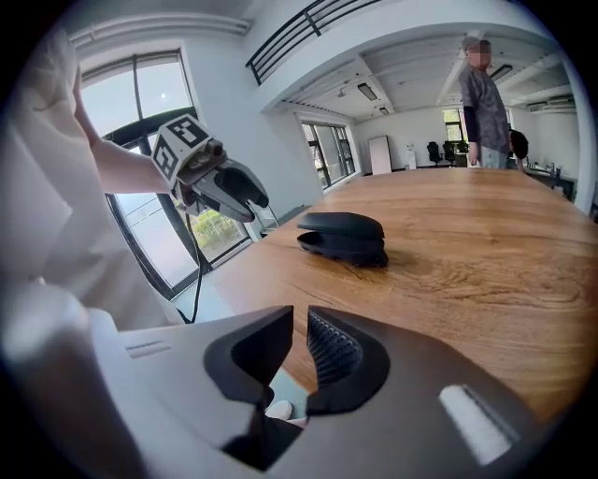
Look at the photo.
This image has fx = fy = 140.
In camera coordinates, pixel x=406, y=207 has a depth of 0.297 m.
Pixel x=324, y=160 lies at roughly 4.066 m from the camera.
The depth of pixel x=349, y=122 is 4.288 m.
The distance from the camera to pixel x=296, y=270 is 0.244 m.
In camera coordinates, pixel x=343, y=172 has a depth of 4.843 m.
